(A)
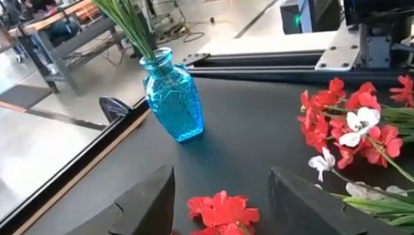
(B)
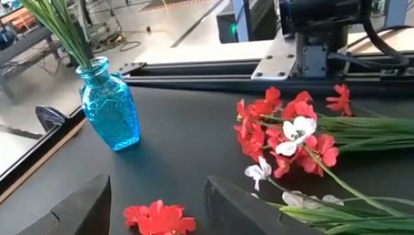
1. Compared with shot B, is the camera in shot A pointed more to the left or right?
left
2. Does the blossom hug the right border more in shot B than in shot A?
no
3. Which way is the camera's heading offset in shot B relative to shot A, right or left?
right
